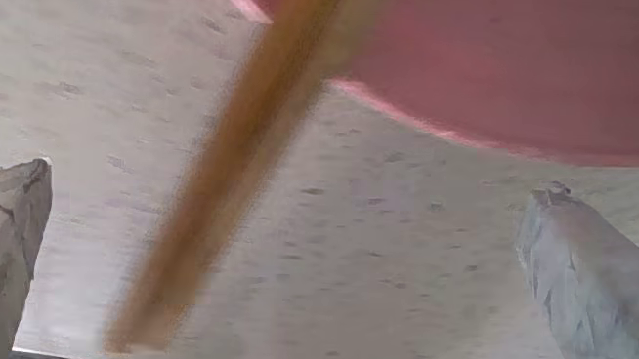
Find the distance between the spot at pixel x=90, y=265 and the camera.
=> It's about 18.8cm away.
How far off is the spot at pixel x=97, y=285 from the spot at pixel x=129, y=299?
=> Close to 1.2cm.
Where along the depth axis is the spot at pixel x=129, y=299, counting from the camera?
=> The spot at pixel x=129, y=299 sits about 20.2cm away.
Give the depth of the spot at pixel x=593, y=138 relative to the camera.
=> 13.3cm from the camera.
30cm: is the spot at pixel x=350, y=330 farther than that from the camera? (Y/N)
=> N
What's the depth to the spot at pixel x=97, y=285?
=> Looks like 19.5cm.
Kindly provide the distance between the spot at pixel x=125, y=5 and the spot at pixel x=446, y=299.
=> Just about 13.9cm.
